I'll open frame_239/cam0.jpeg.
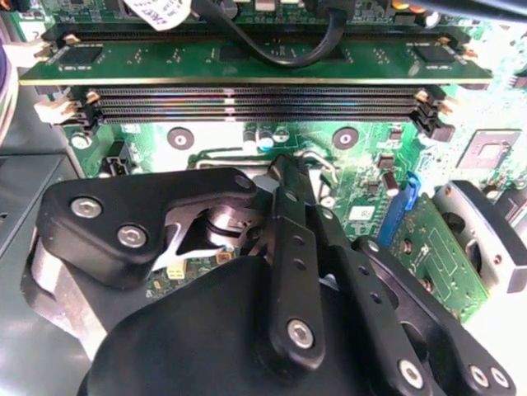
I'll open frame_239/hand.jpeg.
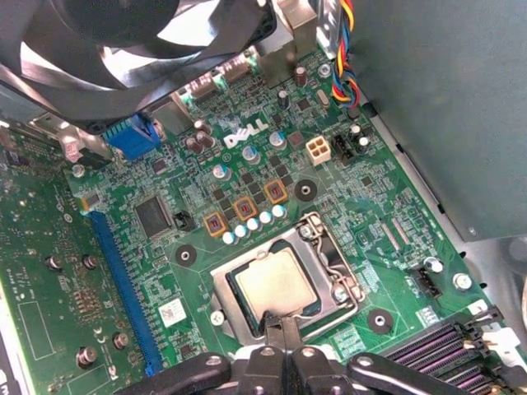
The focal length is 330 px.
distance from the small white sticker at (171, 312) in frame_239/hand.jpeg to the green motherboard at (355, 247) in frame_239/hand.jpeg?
10.4 cm
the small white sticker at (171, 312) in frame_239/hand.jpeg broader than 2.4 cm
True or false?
False
